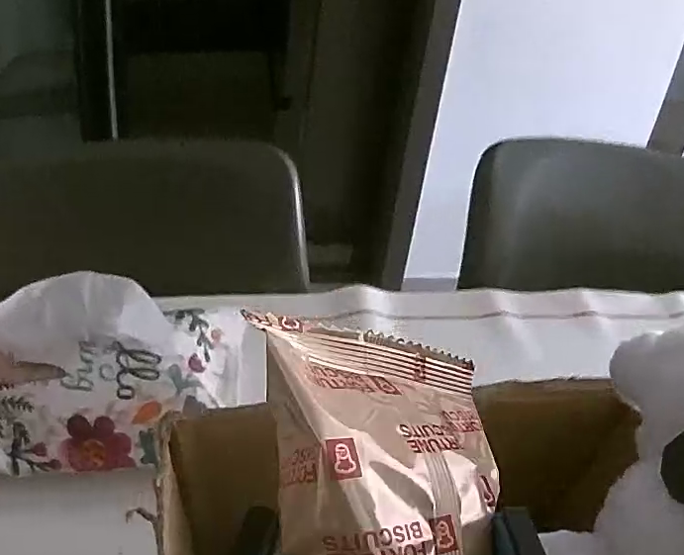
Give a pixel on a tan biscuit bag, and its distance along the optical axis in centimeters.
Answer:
[382,479], 10.0 centimeters

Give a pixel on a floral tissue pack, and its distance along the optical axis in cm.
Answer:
[75, 391], 35.3 cm

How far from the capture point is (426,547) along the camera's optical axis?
0.098 meters

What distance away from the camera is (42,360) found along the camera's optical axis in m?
0.361

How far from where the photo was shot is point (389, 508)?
0.097 metres

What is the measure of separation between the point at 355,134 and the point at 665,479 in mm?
1506

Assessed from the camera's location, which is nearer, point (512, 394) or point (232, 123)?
point (512, 394)

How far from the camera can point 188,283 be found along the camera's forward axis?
0.520 m

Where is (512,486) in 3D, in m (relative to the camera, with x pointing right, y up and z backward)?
(0.094, -0.115, -0.314)

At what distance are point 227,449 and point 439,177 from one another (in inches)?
50.13

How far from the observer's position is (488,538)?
10.6 centimetres

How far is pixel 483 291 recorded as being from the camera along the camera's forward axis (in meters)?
0.563

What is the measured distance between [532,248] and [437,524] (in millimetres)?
539

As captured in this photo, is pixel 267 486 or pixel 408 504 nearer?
pixel 408 504

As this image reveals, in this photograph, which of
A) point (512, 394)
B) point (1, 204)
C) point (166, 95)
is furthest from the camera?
point (166, 95)

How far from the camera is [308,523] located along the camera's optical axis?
0.323ft

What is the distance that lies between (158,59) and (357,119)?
1.751 ft

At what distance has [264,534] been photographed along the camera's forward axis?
101mm

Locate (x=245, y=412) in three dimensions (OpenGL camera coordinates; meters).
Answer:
(-0.039, -0.053, -0.239)

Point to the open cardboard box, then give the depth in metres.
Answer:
(213, 479), 0.260 metres
